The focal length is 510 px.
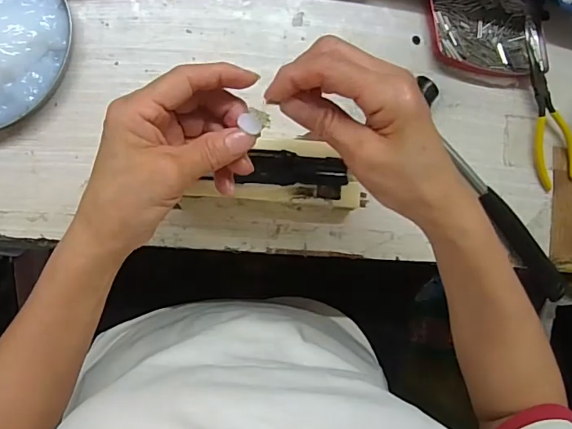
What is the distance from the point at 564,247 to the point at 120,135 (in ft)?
1.312

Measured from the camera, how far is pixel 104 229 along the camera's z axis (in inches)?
9.69

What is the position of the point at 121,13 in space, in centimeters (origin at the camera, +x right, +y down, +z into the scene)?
(-12.0, -15.8, 35.5)

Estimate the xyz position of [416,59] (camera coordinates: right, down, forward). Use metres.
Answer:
(0.112, -0.126, 0.395)

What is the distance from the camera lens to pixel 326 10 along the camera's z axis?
383 millimetres

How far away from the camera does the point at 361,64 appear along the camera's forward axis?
0.797ft

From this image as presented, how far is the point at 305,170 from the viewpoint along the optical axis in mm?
360

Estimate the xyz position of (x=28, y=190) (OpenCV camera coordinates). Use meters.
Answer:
(-0.194, -0.020, 0.348)

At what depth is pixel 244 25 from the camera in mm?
373

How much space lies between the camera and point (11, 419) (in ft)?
0.884

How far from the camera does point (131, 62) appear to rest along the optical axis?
0.359m

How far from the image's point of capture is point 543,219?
42.3cm

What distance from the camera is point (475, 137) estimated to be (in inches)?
16.09
